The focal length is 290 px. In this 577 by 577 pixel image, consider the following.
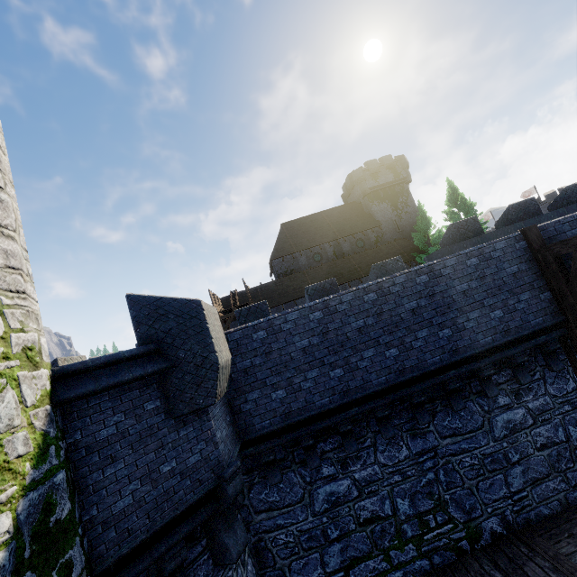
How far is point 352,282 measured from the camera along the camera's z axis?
1324 inches

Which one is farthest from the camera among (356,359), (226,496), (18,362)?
(356,359)

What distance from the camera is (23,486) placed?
9.46 ft

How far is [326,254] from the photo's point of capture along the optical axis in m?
37.2

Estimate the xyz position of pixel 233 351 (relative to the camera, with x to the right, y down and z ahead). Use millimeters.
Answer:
(-1367, 1545, 7113)

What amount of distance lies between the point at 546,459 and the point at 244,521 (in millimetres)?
7854

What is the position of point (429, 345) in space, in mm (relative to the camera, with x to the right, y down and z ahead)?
(3599, 1460, 7359)

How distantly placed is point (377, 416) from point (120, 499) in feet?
18.2

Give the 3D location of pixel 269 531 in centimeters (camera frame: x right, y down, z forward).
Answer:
(-46, 582, 691)

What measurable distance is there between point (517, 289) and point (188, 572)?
9467mm

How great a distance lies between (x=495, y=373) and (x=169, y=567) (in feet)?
27.4

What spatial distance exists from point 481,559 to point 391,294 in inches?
257

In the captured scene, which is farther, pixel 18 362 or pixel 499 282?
pixel 499 282

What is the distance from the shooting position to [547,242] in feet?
26.4

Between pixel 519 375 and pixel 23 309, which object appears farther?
pixel 519 375

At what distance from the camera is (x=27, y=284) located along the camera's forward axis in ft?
12.6

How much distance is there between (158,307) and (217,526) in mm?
3886

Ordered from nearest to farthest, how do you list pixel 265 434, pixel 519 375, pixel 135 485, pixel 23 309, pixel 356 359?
pixel 23 309
pixel 135 485
pixel 265 434
pixel 356 359
pixel 519 375

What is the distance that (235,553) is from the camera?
15.9ft

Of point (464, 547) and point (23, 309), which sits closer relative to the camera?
point (23, 309)

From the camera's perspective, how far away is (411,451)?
290 inches

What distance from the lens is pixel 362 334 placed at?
7.34 meters

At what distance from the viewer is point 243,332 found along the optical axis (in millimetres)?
7207
